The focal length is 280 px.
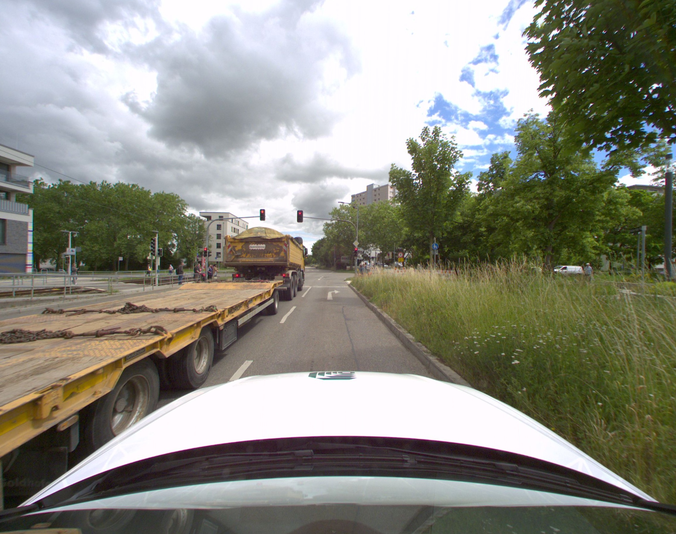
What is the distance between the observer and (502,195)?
772 inches

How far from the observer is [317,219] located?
25.1 meters

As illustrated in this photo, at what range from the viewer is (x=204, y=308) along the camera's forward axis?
3913mm

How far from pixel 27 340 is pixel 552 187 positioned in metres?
22.1

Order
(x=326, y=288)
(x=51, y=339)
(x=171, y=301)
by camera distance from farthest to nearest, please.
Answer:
1. (x=326, y=288)
2. (x=171, y=301)
3. (x=51, y=339)

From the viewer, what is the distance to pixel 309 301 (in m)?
12.2

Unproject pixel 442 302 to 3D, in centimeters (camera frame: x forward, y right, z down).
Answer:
(591, 214, 71)

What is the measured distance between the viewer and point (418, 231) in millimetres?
12790

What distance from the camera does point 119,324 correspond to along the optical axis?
115 inches

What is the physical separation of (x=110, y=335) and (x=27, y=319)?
1.79 metres

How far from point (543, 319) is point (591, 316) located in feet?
3.50

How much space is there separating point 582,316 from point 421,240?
28030mm

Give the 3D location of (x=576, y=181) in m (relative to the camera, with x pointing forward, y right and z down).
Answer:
(16.82, 13.70, -4.87)

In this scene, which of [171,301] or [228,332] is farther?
[171,301]

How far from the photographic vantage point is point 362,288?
14710 mm

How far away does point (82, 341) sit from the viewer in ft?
7.59

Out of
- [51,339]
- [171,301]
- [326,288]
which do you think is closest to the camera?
[51,339]

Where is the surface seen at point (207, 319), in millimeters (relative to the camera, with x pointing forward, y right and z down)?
(3611, -1697, 676)

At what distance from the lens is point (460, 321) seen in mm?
4899

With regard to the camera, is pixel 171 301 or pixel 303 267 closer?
pixel 171 301

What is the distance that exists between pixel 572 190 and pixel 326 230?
1871 inches

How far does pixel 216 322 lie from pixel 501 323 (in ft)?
13.0

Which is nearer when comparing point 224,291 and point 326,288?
point 224,291
